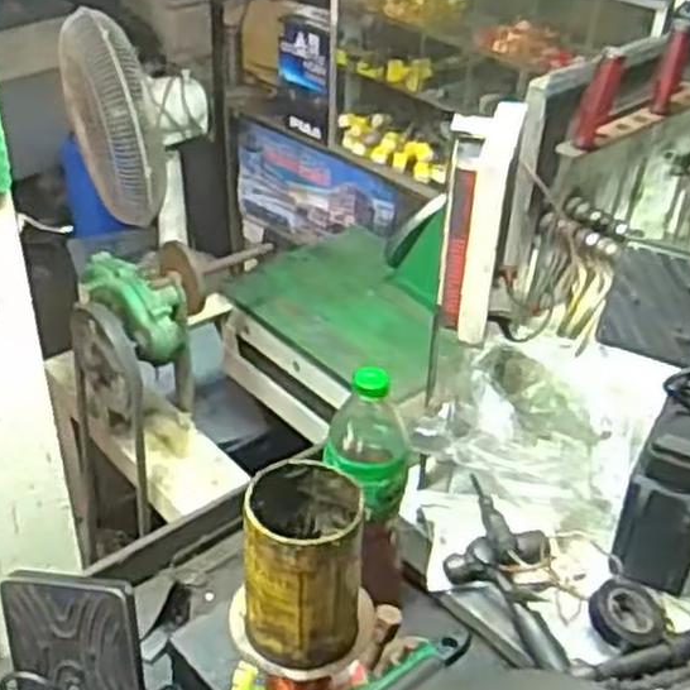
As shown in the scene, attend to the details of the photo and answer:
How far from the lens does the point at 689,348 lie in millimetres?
884

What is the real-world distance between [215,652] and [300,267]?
0.990 meters

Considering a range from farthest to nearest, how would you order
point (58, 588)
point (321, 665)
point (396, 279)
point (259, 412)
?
point (259, 412), point (396, 279), point (58, 588), point (321, 665)

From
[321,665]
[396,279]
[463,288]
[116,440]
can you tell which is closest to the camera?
[321,665]

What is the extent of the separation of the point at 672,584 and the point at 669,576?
0.015m

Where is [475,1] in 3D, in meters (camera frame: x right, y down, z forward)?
(0.209, -0.550, 1.569)

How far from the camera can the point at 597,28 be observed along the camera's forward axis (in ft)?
4.329

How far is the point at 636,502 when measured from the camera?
2.946ft

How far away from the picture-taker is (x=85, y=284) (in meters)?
1.171

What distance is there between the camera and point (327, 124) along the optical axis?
1842mm

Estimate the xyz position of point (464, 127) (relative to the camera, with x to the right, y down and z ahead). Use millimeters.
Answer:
(99, -182, 814)

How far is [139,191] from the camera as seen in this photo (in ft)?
6.236

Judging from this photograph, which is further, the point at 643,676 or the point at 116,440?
the point at 116,440

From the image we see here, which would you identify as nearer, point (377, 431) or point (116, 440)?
point (377, 431)

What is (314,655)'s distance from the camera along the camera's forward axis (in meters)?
0.617

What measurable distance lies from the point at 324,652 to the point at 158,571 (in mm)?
376

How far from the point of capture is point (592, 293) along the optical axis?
1.013 metres

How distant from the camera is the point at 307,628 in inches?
23.74

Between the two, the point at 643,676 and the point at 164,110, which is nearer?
the point at 643,676

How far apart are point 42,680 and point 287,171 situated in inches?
56.93

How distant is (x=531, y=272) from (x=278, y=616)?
560mm

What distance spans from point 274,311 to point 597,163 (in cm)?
63.7

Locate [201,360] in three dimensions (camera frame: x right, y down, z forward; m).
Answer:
(-0.293, 0.032, 1.957)
